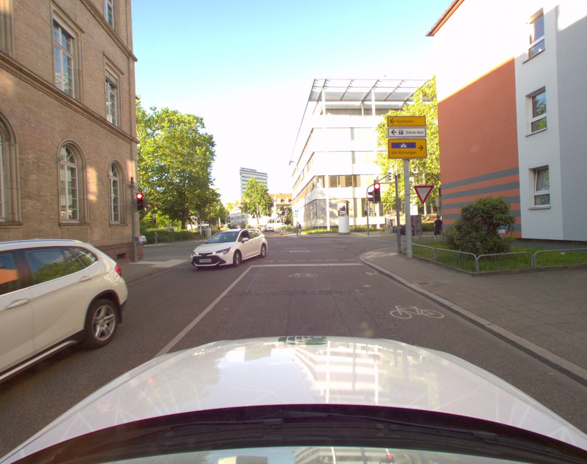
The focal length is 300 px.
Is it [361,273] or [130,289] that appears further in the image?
[361,273]

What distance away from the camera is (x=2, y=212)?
7.83m

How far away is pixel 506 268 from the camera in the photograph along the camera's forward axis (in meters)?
7.58

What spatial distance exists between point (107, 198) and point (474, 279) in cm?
1339

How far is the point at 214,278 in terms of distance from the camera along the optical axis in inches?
363

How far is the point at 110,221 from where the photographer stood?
12682mm

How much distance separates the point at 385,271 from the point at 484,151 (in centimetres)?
870

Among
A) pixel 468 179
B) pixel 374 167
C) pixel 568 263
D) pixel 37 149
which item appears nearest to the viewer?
pixel 568 263

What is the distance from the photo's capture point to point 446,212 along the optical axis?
16.6m

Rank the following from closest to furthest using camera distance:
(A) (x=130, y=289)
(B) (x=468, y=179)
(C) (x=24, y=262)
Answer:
(C) (x=24, y=262) → (A) (x=130, y=289) → (B) (x=468, y=179)

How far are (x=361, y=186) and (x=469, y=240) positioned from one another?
130ft

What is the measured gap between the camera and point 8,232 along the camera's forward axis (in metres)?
7.68

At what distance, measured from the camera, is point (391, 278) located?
8501 millimetres

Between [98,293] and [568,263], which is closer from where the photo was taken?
[98,293]

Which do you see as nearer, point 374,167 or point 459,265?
point 459,265

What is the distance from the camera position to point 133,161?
14756mm

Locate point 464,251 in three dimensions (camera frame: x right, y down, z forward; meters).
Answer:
(5.25, 0.59, 9.03)

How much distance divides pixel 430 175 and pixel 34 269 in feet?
128

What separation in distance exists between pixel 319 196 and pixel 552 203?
3721 cm

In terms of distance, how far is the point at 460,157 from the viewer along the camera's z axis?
15.1 metres

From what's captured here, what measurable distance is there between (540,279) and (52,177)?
1349 cm

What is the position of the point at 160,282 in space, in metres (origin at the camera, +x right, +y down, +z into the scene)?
(-3.97, 1.51, 9.10)

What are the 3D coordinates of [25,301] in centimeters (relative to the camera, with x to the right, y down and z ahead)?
(-268, 69, 306)
